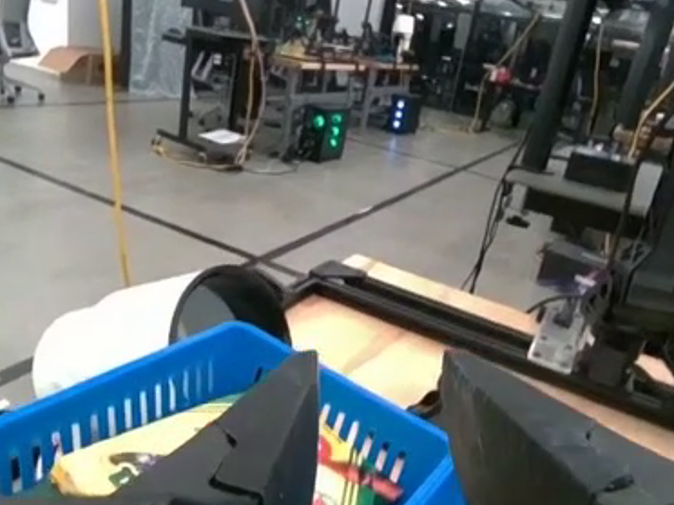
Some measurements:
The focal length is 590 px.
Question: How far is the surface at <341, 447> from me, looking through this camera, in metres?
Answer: 0.226 m

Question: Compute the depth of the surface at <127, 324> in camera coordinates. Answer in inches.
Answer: 13.7 in

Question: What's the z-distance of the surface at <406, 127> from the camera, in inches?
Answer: 254.4 in

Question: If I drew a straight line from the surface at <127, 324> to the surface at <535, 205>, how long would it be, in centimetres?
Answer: 89.7 cm

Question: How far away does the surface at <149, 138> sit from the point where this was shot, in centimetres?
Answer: 479.9 cm

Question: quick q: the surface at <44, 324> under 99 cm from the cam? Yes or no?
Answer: no

